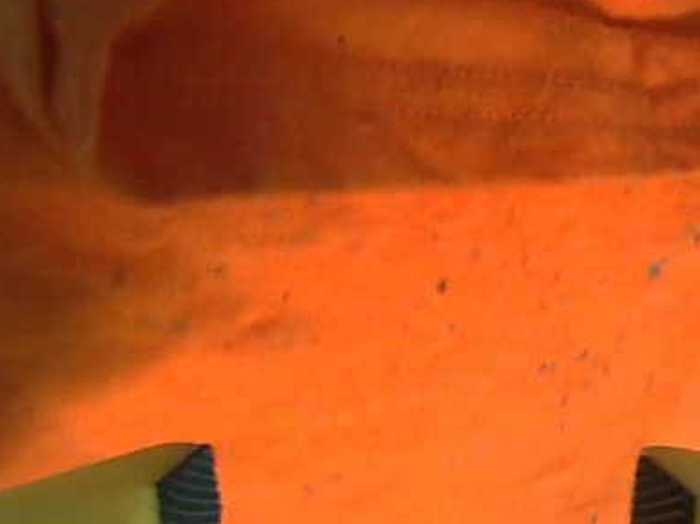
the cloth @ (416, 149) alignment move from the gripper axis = 0.1 cm left, 2.9 cm up
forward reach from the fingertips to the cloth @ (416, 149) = 4.5 cm
